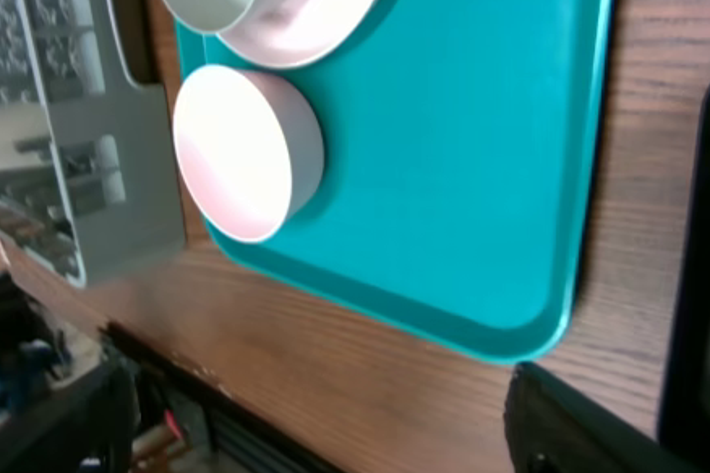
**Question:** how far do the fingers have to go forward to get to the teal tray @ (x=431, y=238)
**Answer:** Roughly 0.208 m

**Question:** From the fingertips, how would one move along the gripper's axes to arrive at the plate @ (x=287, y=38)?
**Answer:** 0.021 m left, 0.025 m up and 0.269 m forward

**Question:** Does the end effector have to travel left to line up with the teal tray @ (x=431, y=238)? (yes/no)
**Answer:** No

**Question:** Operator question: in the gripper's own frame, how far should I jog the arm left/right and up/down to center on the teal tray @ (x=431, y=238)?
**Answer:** 0.068 m right and 0.084 m down

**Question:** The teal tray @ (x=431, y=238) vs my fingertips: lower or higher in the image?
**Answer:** Higher

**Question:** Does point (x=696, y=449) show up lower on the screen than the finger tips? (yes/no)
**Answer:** Yes

